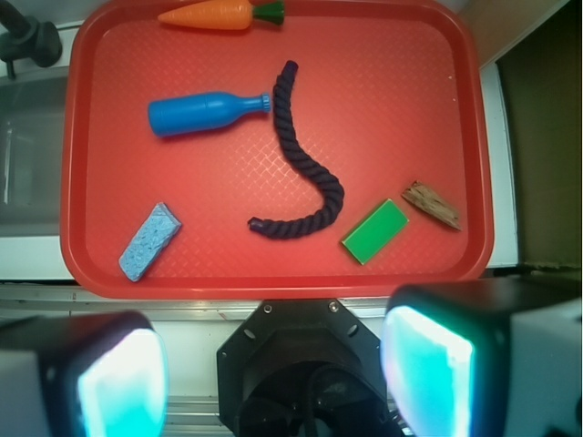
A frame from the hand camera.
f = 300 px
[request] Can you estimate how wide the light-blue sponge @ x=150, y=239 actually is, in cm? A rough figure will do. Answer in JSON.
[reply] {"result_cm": 3}
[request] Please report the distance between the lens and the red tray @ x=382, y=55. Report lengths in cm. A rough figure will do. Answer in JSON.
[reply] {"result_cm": 30}
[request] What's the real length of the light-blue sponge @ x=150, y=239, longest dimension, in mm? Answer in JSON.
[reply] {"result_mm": 71}
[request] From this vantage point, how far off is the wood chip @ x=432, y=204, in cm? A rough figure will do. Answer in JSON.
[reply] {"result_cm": 28}
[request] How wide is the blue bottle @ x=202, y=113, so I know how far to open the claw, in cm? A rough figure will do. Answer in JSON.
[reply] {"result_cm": 3}
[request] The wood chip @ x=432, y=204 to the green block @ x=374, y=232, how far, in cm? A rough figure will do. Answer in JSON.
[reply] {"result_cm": 6}
